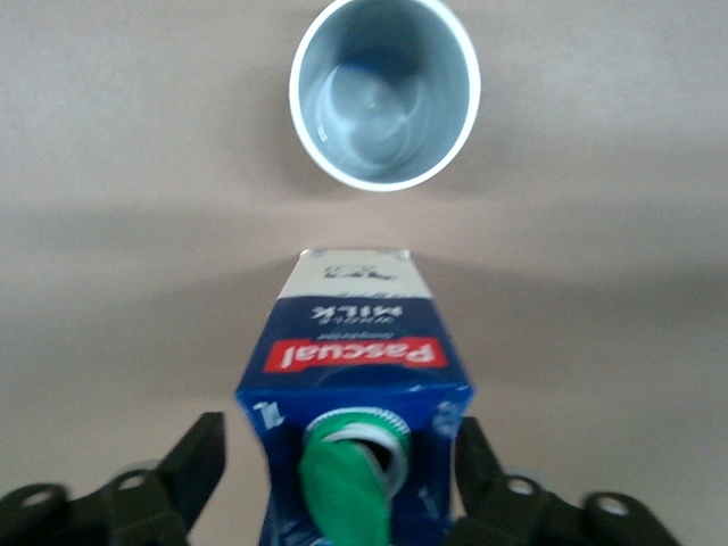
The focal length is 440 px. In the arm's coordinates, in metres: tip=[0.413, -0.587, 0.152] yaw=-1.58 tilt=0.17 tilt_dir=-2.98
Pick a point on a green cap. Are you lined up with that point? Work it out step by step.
Green cap: at (347, 473)
Spot straight below the gripper: (339, 444)
Offset right in the picture: about 0.004 m
Offset up in the picture: about 0.022 m (measured in the arm's xy plane; from this camera angle, the point appears below the landing spot)
Picture right, in the arm's axes = (cos(yaw), sin(yaw)) = (cos(-1.58), sin(-1.58)) = (-0.009, -1.000)
Picture up, in the arm's axes = (-sin(yaw), cos(yaw)) = (1.000, -0.009)
Move = offset right * picture right + offset up * picture up = 0.004 * (-0.009, -1.000) + 0.022 * (1.000, -0.009) = (0.022, -0.004) m
Goal = tip + move = (0.413, -0.587) + (0.022, -0.004) = (0.435, -0.591) m
Length of the move = sqrt(0.022^2 + (-0.004)^2) = 0.022 m
Lined up (within 0.02 m)? 0.022 >= 0.02, so no
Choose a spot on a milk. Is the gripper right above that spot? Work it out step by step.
Milk: at (355, 375)
Spot straight below the gripper: (339, 444)
Offset right in the picture: about 0.007 m
Offset up in the picture: about 0.039 m
Picture right, in the arm's axes = (cos(yaw), sin(yaw)) = (cos(-1.58), sin(-1.58)) = (-0.009, -1.000)
Picture up, in the arm's axes = (-sin(yaw), cos(yaw)) = (1.000, -0.009)
Move = offset right * picture right + offset up * picture up = 0.007 * (-0.009, -1.000) + 0.039 * (1.000, -0.009) = (0.039, -0.007) m
Goal = tip + move = (0.413, -0.587) + (0.039, -0.007) = (0.452, -0.594) m
Length of the move = sqrt(0.039^2 + (-0.007)^2) = 0.040 m
Lined up (within 0.02 m)? 0.040 >= 0.02, so no
